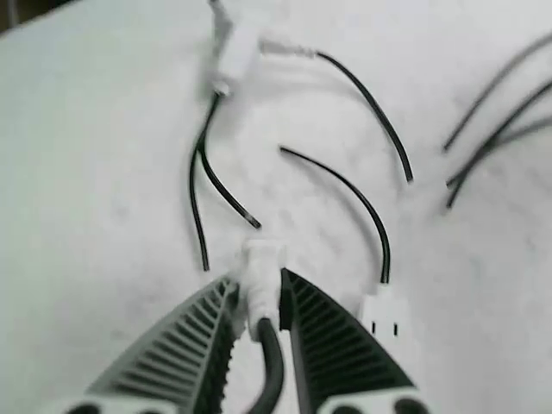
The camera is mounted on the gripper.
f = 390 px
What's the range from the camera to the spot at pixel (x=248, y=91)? 0.270m
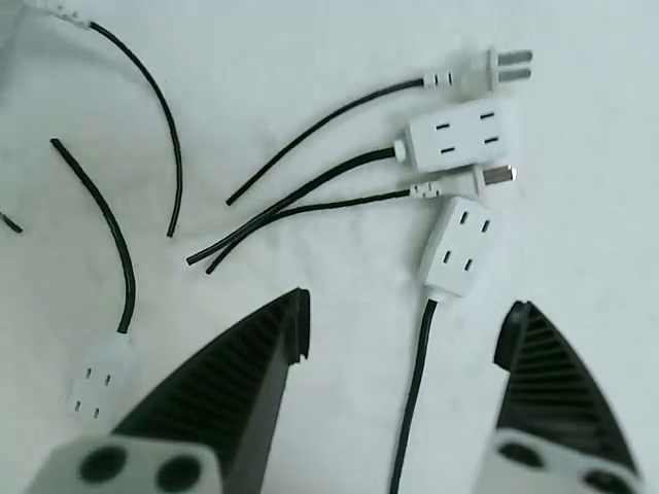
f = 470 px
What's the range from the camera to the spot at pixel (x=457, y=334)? 0.268m
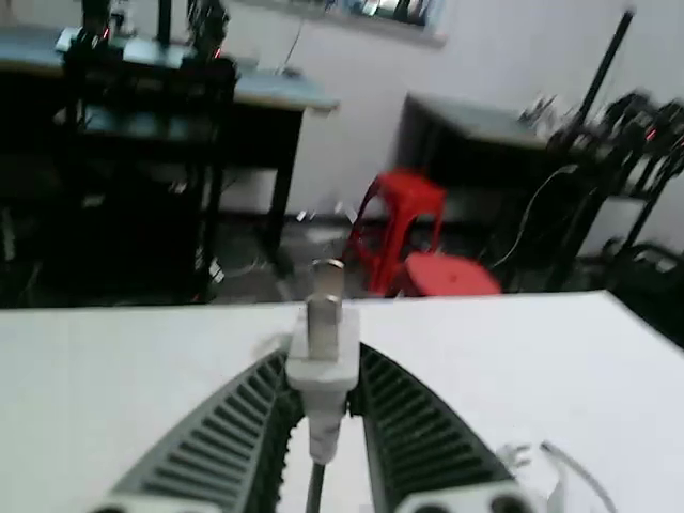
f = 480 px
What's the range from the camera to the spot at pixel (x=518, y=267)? 1.848m
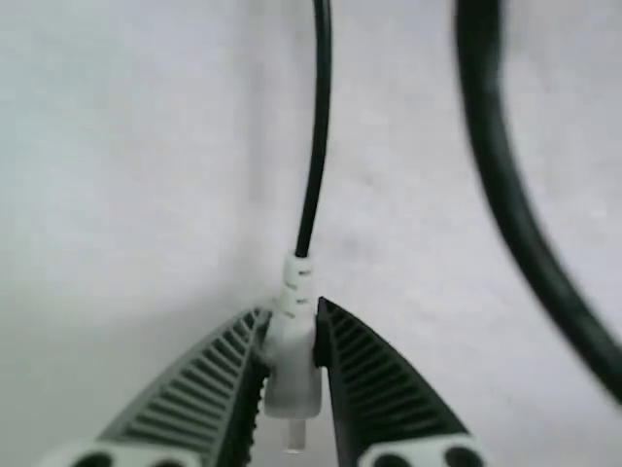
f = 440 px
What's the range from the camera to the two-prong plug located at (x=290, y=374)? 0.112m
